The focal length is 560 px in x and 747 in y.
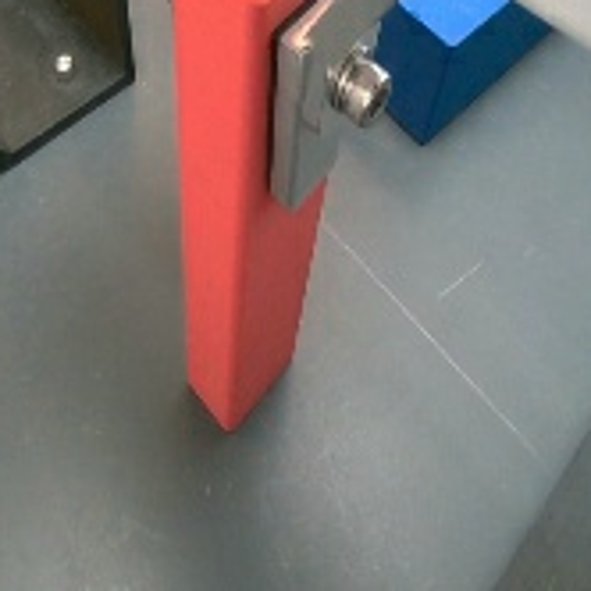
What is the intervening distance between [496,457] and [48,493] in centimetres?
17.5

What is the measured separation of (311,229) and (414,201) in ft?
0.35

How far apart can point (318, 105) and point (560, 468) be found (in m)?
0.17

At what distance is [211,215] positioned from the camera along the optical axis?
0.16 metres

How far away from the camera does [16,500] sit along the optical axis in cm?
20.4

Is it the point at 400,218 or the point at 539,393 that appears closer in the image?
the point at 539,393

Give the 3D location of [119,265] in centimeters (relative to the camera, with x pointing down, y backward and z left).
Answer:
(-1.1, -25.1, 8.2)

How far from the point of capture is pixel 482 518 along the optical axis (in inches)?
8.81

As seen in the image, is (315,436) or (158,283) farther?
(158,283)

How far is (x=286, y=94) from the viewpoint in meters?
0.13

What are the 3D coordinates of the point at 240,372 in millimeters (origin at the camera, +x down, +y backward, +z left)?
(21, -210, 21)

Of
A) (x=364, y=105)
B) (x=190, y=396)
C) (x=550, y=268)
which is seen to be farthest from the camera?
(x=550, y=268)

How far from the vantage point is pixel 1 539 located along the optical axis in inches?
7.77

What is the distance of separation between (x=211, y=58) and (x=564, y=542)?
0.17 meters

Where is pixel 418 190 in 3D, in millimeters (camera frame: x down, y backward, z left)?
(-41, -290, -62)

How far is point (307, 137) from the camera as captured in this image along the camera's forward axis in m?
0.14

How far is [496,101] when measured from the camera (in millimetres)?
325

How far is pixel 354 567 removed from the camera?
8.28 inches

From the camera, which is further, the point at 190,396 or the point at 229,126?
the point at 190,396

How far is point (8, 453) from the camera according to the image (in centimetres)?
21.0

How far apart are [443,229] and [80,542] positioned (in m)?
0.19

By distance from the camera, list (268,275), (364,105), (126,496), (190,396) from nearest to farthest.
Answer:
(364,105)
(268,275)
(126,496)
(190,396)

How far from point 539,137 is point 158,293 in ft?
0.71
